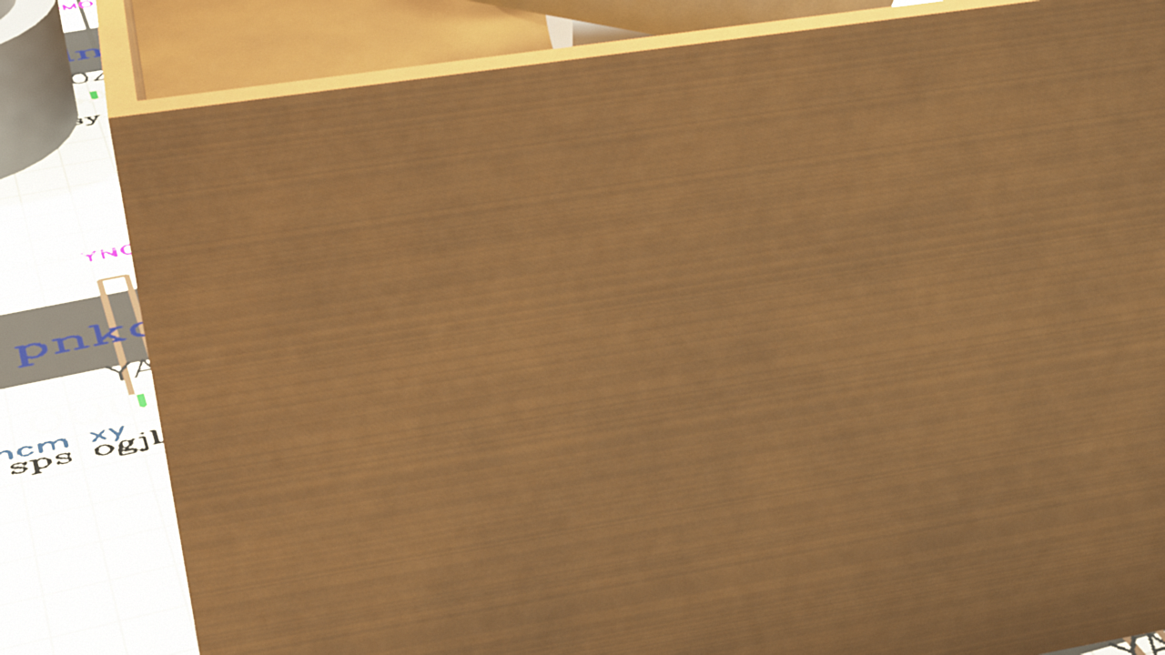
### At what distance from the camera does point [562, 318] appear? Give it in centimeters. No need to be exact.
38 cm

### Looking at this photo, is point [211, 19] farther from the camera than point [846, 95]?
Yes

### how far is it point [374, 476] to point [379, 291]
Give it in centimeters. No need to be exact.
4 cm

